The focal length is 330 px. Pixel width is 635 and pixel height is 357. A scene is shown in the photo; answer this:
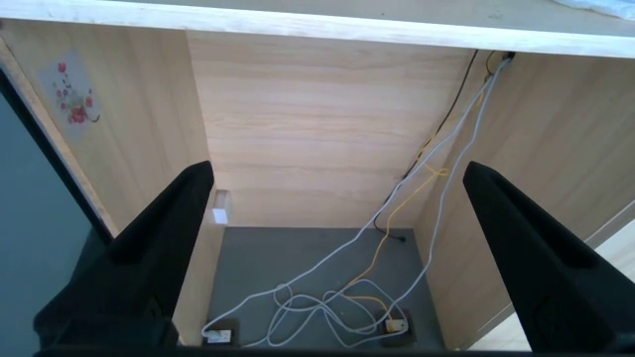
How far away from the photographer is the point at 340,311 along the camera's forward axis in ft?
3.389

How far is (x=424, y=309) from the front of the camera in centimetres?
106.4

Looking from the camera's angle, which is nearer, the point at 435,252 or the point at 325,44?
the point at 325,44

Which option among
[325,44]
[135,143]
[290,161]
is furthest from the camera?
[290,161]

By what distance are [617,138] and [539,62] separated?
0.229 m

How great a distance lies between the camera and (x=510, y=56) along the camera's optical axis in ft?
2.472

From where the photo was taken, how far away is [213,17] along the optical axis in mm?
254

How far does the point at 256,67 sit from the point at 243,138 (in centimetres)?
20.5

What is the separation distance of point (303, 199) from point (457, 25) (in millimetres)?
856

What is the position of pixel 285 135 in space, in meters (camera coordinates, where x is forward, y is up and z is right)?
(0.900, 0.149, -0.089)

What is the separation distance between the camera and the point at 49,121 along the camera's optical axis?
33.7cm

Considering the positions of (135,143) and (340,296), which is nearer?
(135,143)

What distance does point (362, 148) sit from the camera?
95.3 centimetres

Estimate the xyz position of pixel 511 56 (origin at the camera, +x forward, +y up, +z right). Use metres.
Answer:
(0.750, 0.305, 0.434)

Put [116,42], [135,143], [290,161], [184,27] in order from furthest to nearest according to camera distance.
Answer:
[290,161] > [135,143] > [116,42] > [184,27]

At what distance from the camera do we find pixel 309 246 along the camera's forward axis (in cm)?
115.0

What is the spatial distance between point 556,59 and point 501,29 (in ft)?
1.576

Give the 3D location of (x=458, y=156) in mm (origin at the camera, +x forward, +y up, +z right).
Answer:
(934, 97, 392)

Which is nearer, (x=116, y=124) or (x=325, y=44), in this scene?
(x=116, y=124)

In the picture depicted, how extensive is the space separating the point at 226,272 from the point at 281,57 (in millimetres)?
684

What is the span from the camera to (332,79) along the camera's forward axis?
79.2 centimetres

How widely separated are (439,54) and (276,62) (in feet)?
1.237

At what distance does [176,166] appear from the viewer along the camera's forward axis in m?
0.671
